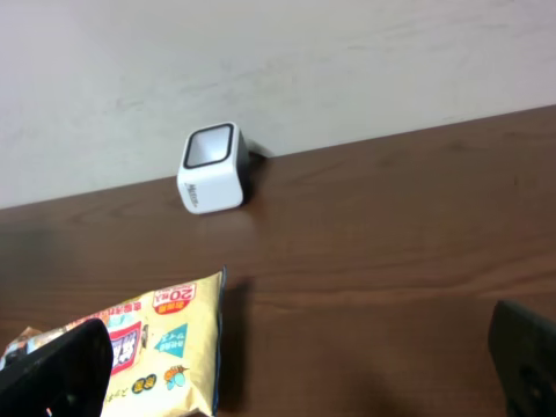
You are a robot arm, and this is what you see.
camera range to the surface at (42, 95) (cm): 63.1
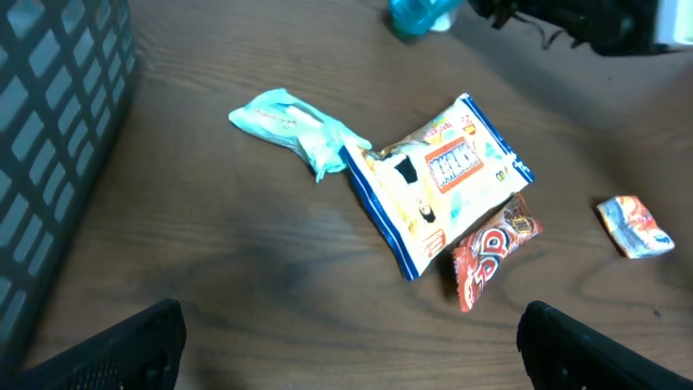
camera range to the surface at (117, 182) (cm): 29.3
